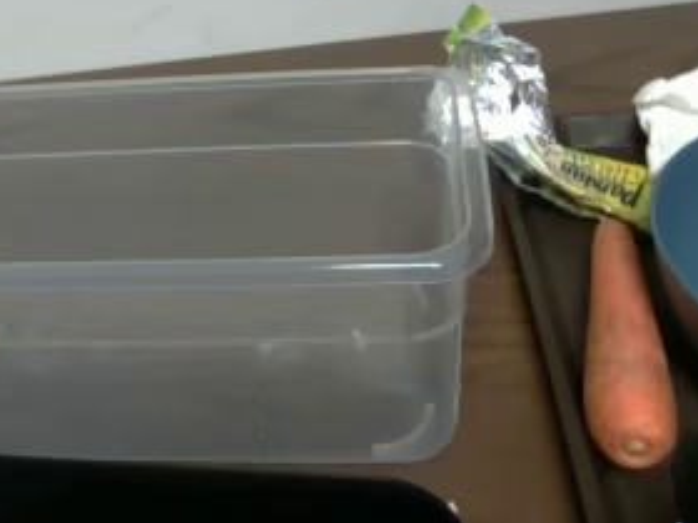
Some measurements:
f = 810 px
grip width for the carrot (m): 0.026
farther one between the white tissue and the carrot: white tissue
